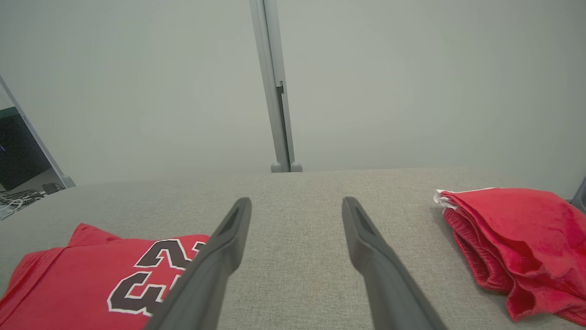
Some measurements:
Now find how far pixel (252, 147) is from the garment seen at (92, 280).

approximately 621mm

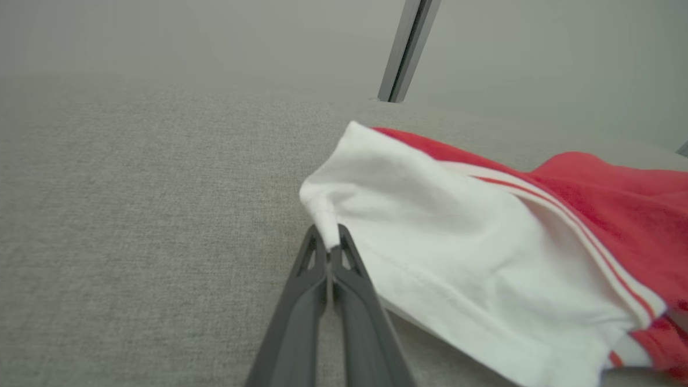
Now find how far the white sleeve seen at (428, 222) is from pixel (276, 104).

approximately 212mm

